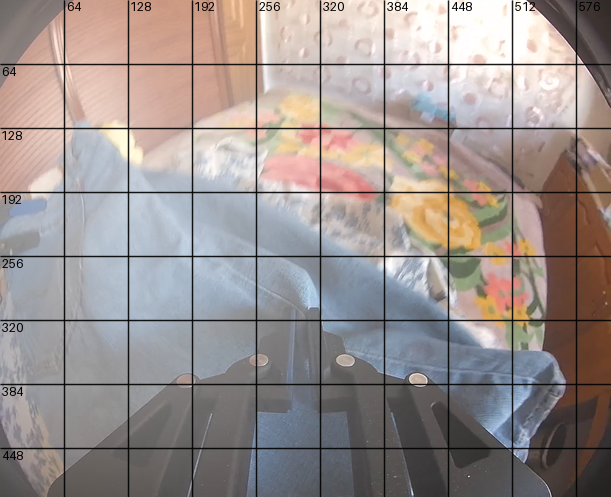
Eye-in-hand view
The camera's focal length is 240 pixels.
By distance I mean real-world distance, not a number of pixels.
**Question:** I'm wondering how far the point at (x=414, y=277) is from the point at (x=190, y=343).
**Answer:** 33.6 centimeters

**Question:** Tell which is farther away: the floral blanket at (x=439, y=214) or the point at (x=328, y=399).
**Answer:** the floral blanket at (x=439, y=214)

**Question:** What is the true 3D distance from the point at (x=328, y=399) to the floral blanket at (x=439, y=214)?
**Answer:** 65.9 centimeters

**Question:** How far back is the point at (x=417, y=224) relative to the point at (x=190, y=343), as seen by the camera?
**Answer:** 43.7 centimeters

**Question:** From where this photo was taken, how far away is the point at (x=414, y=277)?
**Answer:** 34.2 centimeters

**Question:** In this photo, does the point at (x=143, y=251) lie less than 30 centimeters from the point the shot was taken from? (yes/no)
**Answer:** yes

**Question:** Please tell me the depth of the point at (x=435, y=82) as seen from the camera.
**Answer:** 104.4 centimeters

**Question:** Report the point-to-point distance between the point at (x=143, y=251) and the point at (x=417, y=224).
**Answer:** 58.6 centimeters

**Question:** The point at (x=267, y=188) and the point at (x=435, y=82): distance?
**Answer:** 146.2 centimeters

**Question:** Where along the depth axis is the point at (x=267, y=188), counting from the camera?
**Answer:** 54.7 centimeters

